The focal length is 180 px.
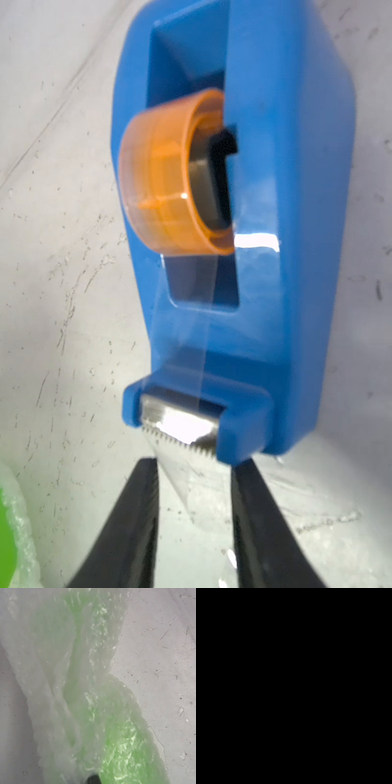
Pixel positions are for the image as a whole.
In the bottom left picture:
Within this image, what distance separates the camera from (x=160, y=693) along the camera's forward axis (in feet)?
0.599

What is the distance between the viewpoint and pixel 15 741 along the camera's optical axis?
0.576ft

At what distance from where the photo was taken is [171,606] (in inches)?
7.72

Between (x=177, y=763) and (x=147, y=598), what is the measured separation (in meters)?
0.163

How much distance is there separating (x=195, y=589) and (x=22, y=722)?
0.230 metres

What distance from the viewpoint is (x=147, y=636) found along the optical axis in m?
0.191

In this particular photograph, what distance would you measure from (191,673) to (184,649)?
24 millimetres

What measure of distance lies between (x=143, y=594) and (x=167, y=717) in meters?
0.128

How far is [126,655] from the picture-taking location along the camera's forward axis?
0.615 feet

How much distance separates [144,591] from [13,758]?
21.7cm

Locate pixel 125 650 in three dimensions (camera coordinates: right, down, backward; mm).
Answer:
(28, -35, -188)

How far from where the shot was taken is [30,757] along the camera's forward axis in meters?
0.173

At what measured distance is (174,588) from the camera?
0.654ft

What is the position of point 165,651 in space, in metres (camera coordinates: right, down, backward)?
(0.070, -0.034, -0.189)

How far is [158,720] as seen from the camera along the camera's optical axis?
179 mm

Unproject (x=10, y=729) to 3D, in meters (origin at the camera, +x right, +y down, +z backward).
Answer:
(-0.091, 0.043, -0.177)

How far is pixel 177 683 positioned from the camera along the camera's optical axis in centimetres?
18.4

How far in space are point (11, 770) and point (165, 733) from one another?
157 millimetres
